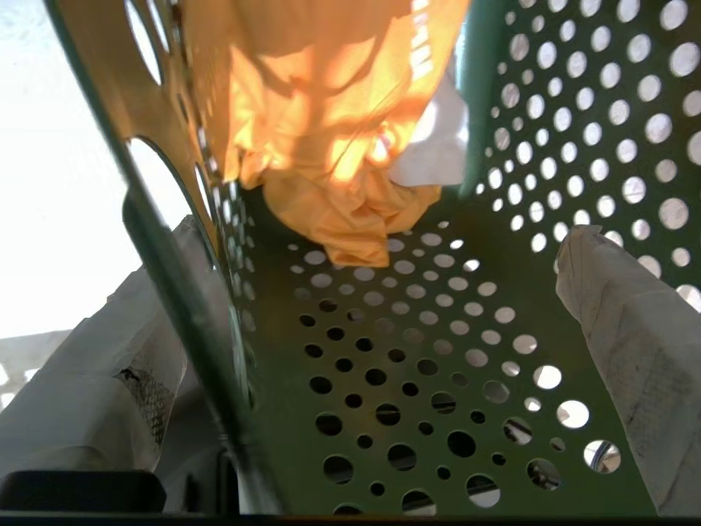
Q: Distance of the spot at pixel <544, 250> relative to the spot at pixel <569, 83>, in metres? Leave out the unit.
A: 0.10
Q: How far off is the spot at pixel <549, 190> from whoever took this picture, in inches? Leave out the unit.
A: 12
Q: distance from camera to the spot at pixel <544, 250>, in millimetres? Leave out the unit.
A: 302
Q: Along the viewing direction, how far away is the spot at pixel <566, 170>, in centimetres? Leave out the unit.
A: 28
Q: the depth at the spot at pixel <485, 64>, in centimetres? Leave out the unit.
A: 34
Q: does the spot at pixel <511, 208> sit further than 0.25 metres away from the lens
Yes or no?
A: yes
